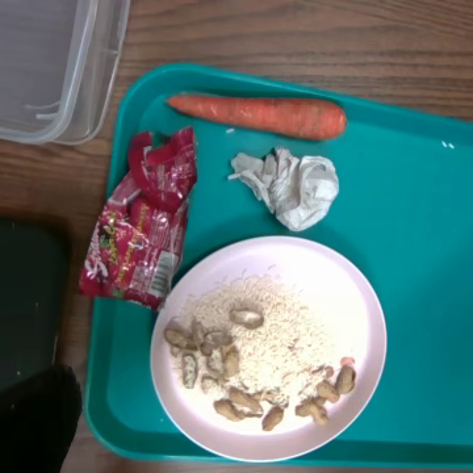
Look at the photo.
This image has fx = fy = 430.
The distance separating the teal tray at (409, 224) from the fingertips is 290 millimetres.
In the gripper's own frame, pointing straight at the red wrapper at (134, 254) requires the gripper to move down.
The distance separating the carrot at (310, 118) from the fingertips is 242 millimetres.
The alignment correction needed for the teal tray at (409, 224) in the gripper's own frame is 106 millimetres to the right and 77 millimetres down.
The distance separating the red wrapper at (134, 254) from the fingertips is 232 millimetres.
